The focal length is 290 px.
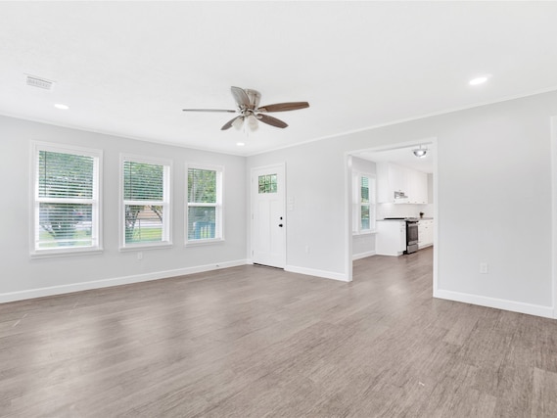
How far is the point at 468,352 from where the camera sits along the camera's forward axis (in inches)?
101

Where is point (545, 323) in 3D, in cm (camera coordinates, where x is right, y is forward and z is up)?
(288, 317, -123)

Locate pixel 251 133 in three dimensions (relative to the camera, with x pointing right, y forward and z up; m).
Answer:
(-0.48, 5.03, 1.31)

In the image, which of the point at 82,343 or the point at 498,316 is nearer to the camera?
the point at 82,343

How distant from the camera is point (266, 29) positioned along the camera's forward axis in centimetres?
216

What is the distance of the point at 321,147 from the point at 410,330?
3.48 metres

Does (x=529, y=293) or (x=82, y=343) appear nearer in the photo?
(x=82, y=343)

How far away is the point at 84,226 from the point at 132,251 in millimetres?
854

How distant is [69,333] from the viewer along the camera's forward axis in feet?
9.67

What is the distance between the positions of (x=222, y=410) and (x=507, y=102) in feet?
14.4

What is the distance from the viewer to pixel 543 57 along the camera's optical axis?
2.62 metres

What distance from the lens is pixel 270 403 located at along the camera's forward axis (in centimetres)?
187

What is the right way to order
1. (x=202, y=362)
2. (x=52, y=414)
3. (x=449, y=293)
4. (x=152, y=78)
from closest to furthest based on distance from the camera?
(x=52, y=414), (x=202, y=362), (x=152, y=78), (x=449, y=293)

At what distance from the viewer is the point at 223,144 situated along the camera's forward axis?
228 inches

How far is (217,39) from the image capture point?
2.27 metres

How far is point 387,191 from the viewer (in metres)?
8.16

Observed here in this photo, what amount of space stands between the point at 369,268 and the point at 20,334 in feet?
18.6

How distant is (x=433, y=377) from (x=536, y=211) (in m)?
2.49

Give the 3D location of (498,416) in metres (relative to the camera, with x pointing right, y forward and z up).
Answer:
(1.33, 1.77, -1.25)

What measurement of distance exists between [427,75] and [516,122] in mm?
1490

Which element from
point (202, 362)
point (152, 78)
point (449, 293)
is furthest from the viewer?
point (449, 293)

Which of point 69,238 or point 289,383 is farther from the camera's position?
point 69,238

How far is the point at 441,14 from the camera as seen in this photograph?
203 centimetres
